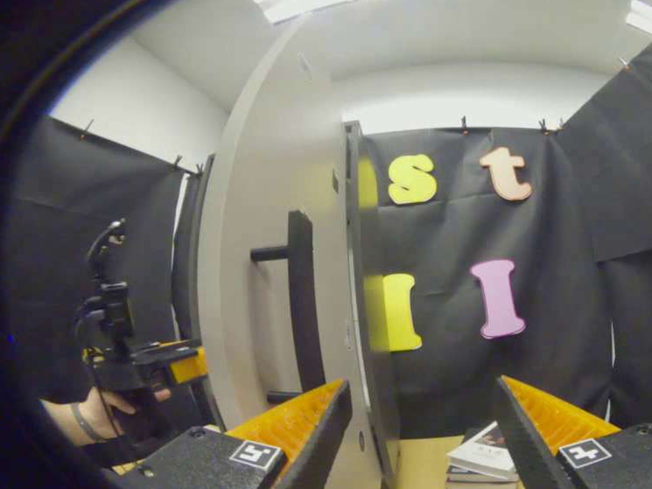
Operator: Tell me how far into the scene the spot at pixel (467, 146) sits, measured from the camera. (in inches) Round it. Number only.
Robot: 39
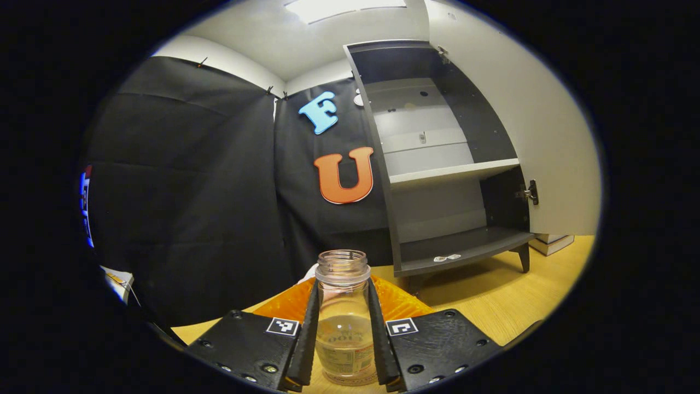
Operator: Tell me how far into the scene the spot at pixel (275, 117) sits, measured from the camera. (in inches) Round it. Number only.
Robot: 39
